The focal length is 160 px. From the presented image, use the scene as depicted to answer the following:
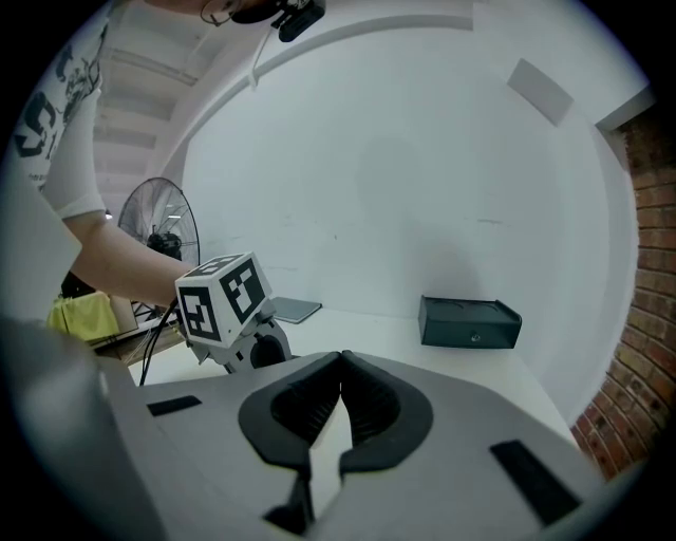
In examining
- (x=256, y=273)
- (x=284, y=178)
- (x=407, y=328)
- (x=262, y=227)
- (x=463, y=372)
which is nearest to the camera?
(x=256, y=273)

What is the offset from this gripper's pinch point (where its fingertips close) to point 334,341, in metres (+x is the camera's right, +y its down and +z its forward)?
(-0.005, 0.132, 0.278)

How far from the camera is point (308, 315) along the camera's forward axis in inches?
21.31

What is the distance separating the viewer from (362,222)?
0.50 metres

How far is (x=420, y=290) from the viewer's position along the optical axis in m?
0.46

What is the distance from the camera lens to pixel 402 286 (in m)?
0.48

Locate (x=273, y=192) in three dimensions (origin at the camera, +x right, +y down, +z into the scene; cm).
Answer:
(-29.0, -33.6, 63.1)

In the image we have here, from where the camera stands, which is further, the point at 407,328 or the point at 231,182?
the point at 231,182

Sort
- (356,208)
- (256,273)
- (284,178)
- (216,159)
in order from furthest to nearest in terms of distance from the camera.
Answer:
(216,159) > (284,178) > (356,208) > (256,273)

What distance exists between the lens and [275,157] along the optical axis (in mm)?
607

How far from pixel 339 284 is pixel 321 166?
1.456 ft

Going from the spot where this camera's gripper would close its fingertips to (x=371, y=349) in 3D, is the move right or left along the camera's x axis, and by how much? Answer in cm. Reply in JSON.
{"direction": "right", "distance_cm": 8.2}

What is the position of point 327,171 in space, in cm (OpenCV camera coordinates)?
(-4.1, -35.4, 52.4)

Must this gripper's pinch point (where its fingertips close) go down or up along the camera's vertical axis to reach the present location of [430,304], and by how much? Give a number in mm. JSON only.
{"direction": "down", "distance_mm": 44}

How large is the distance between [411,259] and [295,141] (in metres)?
0.67

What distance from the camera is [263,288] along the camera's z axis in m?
0.18

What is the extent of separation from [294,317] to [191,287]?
0.42 meters

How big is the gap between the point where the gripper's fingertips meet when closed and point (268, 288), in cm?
12.1

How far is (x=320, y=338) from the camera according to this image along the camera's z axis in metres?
0.40

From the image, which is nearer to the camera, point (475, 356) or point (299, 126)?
point (475, 356)

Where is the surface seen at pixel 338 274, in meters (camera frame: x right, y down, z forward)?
(-0.002, 0.017, 0.560)

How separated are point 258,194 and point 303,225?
31.9 cm

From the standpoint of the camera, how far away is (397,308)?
494 mm

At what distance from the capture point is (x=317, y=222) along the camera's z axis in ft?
1.85

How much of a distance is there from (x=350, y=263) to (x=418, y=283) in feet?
0.76

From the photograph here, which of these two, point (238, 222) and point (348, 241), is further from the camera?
point (238, 222)

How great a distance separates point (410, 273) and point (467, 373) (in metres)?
0.31
